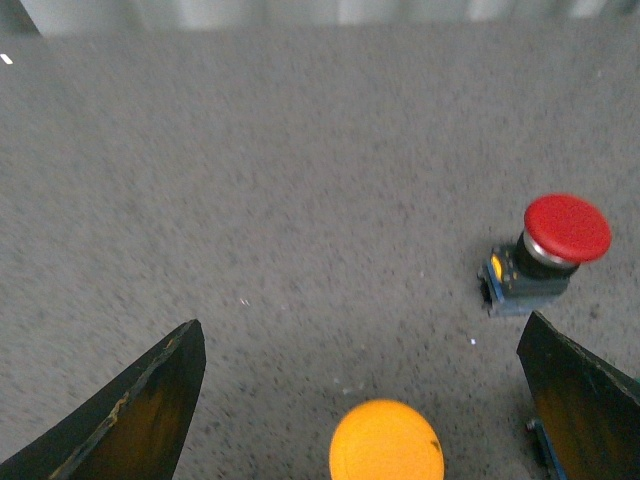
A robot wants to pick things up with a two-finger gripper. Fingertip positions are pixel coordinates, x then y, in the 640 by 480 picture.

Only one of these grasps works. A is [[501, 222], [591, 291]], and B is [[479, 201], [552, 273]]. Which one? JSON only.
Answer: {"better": "A", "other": "finger_hits_object"}

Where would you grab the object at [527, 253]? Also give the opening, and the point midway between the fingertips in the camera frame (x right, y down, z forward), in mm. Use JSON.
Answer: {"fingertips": [[481, 239], [605, 279]], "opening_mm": 64, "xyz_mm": [118, 7, 210]}

